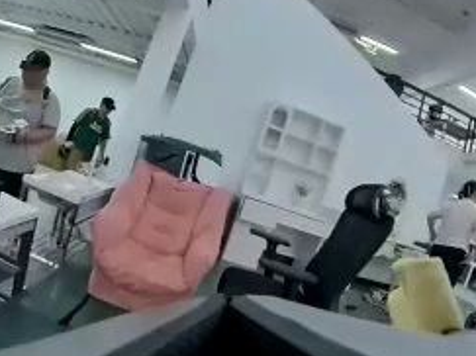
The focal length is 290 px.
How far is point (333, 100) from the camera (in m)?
3.610
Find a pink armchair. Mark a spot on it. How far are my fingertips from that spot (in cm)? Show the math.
Where the fingertips would meet: at (247, 289), depth ≈ 11.0 cm
Pink armchair: at (155, 233), depth ≈ 166.2 cm
Forward = object depth - fingertip depth = 166.2 - 11.0 = 155.2 cm
Right of the fingertips ≈ -42.8 cm
Down from the fingertips ≈ 40.9 cm
Total distance = √(forward² + right² + down²) = √(155.2² + (-42.8)² + 40.9²) = 166.1 cm
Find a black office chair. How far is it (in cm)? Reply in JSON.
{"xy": [339, 245], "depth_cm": 138.7}
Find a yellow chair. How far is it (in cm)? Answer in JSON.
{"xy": [426, 298], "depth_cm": 19.3}
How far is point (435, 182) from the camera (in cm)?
375.5
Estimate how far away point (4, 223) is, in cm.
108.9
